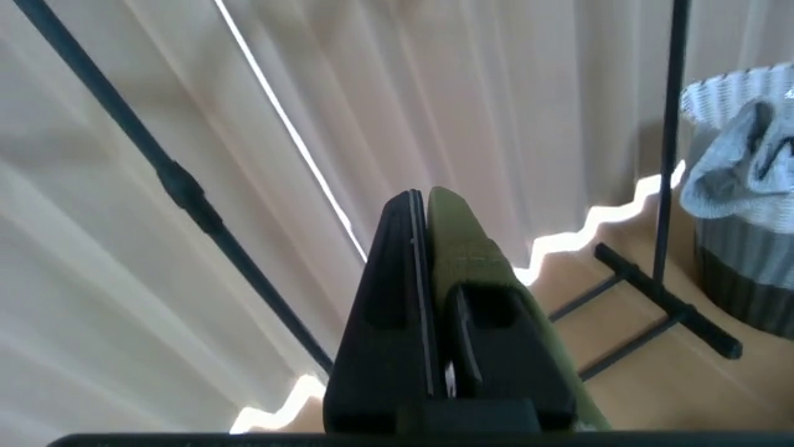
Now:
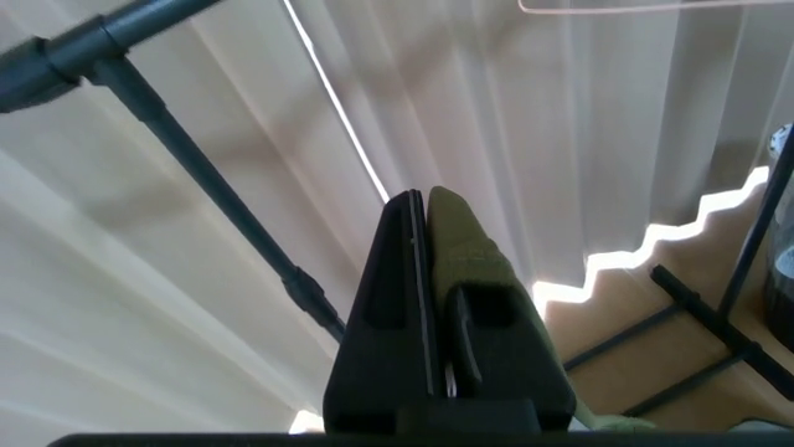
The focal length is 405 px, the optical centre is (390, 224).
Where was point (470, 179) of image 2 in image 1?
[395, 144]
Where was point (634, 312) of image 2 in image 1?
[578, 288]
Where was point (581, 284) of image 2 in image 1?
[526, 265]
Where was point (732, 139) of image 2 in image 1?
[651, 115]
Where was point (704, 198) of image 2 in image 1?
[640, 181]
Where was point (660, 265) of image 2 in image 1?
[602, 243]
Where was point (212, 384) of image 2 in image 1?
[145, 369]
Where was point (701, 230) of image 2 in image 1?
[640, 211]
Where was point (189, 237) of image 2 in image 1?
[109, 191]
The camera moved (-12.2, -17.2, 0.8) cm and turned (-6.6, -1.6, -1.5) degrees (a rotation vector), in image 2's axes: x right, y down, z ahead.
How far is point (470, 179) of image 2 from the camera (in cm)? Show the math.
Match in image 1: (395, 144)
Lens distortion: small
Without the rotation = (395, 144) rotated by (6.6, 1.6, 1.5) degrees = (409, 94)
Disparity in y = 94 - 179 = -85 px
Pixels from centre = 94 - 224 = -130 px
Depth = (focal length * move down - pixels from centre * move ahead) / disparity = (405 * (-17.2) - (-130) * 0.8) / (-85) = (-6966 - (-104)) / (-85) = -6862 / (-85) = 80.7 cm
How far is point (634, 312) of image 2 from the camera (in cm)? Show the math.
Match in image 1: (578, 288)
Lens distortion: small
Without the rotation = (578, 288) rotated by (6.6, 1.6, 1.5) degrees = (588, 246)
Disparity in y = 246 - 312 = -66 px
Pixels from centre = 246 - 224 = 22 px
Depth = (focal length * move down - pixels from centre * move ahead) / disparity = (405 * (-17.2) - 22 * 0.8) / (-66) = (-6966 - 17.6) / (-66) = -6983.6 / (-66) = 105.8 cm
